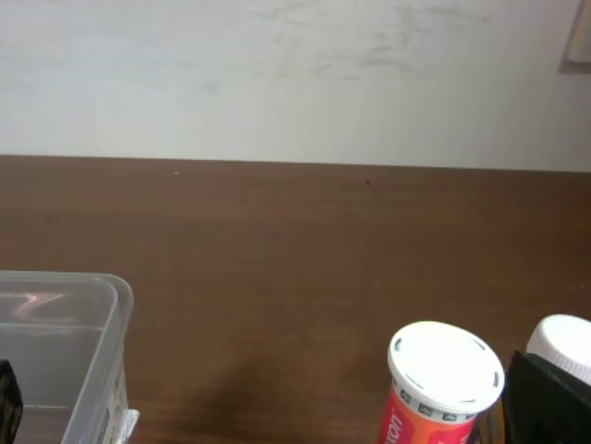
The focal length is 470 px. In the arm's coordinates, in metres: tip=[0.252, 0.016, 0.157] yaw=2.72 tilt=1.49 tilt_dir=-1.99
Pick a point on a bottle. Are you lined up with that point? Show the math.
Bottle: pixel (570, 340)
Where the gripper would land if lowered vertically: below the picture
Offset right in the picture ≈ 0.131 m
Offset up in the picture ≈ 0.072 m
Picture right, in the arm's axes = (cos(yaw), sin(yaw)) = (cos(2.72), sin(2.72)) = (-0.912, 0.409)
Picture up, in the arm's axes = (-sin(yaw), cos(yaw)) = (-0.409, -0.912)
Move = offset right · picture right + offset up · picture up = 0.131 · (-0.912, 0.409) + 0.072 · (-0.409, -0.912) = (-0.149, -0.012) m
Goal = tip + move = (0.252, 0.016) + (-0.149, -0.012) = (0.103, 0.004) m
Length of the move = √((-0.149)² + (-0.012)²) = 0.149 m
Lined up (within 0.02 m)? 0.149 ≥ 0.02, so no
